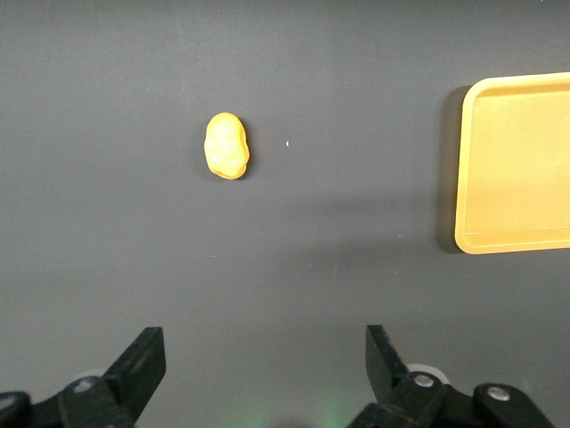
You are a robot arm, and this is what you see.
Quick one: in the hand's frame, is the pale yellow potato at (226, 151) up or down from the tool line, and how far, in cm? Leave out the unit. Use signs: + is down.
-12.7
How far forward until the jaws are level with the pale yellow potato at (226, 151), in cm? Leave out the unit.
33.1
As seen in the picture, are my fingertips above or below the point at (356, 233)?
below
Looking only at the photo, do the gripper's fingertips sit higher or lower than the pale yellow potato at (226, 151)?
lower
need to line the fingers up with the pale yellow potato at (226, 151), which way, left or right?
left
